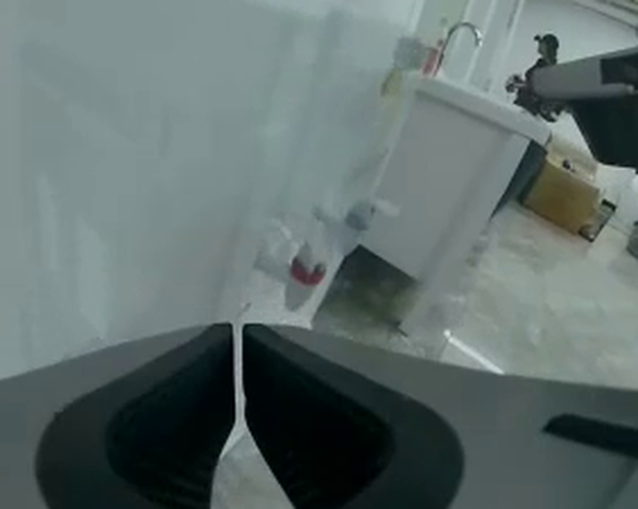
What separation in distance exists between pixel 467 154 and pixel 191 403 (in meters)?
1.031

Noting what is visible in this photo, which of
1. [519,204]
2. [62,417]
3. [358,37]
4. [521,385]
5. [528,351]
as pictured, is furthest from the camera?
[519,204]

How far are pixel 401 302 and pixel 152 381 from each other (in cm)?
136.6

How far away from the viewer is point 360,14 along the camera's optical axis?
660 mm

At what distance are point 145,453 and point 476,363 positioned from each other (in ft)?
4.500

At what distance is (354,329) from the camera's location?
3.898 feet

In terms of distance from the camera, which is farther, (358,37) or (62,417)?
(358,37)

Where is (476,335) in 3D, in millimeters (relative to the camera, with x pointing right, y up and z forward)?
(612, -331, 1370)

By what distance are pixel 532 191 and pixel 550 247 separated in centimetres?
55.9

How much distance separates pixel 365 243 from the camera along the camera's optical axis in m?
1.253

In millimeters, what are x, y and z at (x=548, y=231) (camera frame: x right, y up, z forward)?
(1723, 89, 2472)

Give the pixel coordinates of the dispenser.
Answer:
[175, 125]

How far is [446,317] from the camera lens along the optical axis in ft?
4.575

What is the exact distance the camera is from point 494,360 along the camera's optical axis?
4.243 feet

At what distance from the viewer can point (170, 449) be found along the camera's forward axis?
82mm

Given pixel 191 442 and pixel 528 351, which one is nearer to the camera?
pixel 191 442

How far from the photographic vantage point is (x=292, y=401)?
94 millimetres

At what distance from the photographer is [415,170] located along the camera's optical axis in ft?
3.460
